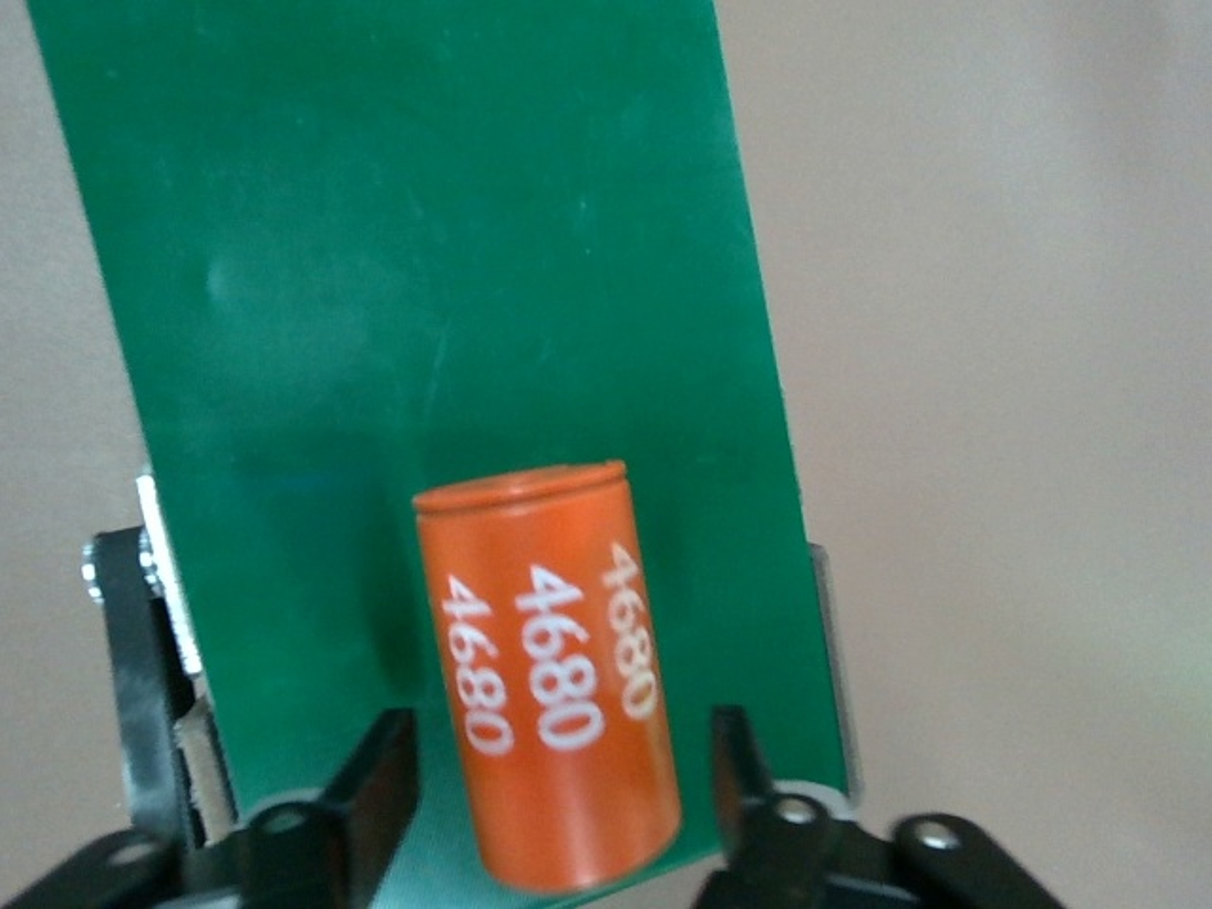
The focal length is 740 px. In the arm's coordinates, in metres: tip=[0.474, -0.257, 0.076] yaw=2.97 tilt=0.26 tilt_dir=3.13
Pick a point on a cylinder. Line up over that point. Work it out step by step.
Cylinder: at (552, 671)
Where the gripper would land: (565, 740)
Offset right in the picture ≈ -0.007 m
Offset up in the picture ≈ 0.024 m
Picture right, in the arm's axes = (cos(yaw), sin(yaw)) = (cos(2.97), sin(2.97)) = (-0.985, 0.171)
Picture up, in the arm's axes = (-sin(yaw), cos(yaw)) = (-0.171, -0.985)
Move = offset right · picture right + offset up · picture up = -0.007 · (-0.985, 0.171) + 0.024 · (-0.171, -0.985) = (0.003, -0.025) m
New position = tip + move = (0.474, -0.257) + (0.003, -0.025) = (0.477, -0.282) m
Distance to move = √(0.003² + (-0.025)²) = 0.025 m
Lined up before moving (within 0.02 m)? 0.025 ≥ 0.02, so no
